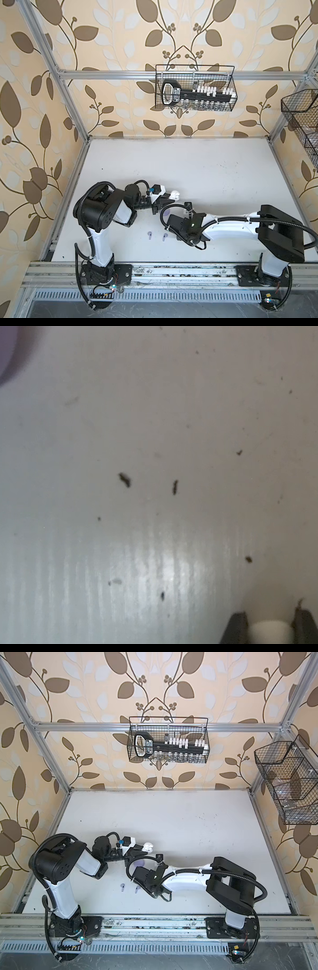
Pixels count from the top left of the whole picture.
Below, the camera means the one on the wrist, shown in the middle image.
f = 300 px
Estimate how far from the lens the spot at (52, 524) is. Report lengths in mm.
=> approximately 115mm
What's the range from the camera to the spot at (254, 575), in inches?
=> approximately 3.8in
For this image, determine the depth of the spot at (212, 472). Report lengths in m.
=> approximately 0.095m
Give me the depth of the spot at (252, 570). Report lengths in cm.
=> approximately 9.5cm
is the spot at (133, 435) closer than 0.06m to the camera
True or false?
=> false
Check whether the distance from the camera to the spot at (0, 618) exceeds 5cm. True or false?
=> true
